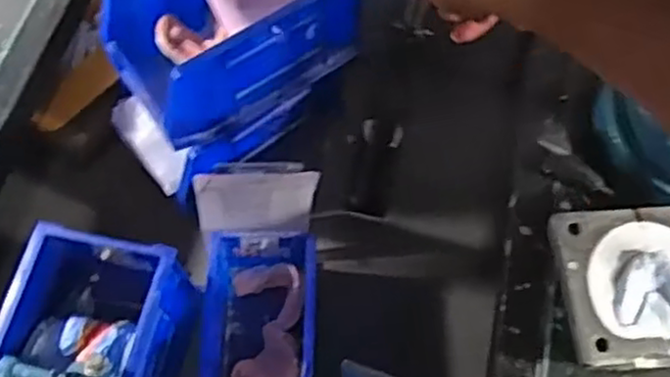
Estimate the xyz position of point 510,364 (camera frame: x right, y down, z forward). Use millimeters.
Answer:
(130, 130, 540)

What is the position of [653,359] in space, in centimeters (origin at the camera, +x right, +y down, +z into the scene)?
(22.3, 12.0, 51.4)

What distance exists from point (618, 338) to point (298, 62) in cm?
37.1

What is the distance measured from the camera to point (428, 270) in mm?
768

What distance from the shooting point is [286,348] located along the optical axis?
2.306 ft

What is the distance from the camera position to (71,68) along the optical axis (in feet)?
2.414

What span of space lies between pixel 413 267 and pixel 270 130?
0.210m

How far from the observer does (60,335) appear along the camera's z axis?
25.63 inches

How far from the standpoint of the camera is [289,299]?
73.1 centimetres

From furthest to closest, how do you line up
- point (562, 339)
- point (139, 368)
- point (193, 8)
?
1. point (193, 8)
2. point (139, 368)
3. point (562, 339)

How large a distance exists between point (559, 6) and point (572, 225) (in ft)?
0.841

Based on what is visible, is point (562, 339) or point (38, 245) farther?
point (38, 245)

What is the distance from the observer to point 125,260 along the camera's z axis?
66.1 centimetres

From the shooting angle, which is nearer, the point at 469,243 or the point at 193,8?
the point at 193,8

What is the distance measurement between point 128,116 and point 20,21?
134mm

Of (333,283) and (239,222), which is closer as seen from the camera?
(239,222)

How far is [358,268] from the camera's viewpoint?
2.528 feet

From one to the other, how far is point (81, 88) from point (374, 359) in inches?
16.32

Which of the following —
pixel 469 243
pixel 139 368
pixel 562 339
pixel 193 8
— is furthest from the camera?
pixel 469 243

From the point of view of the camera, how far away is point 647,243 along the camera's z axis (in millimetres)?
541

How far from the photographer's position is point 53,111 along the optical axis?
0.718 metres

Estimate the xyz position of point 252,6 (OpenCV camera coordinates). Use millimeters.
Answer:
(-77, -170, 669)
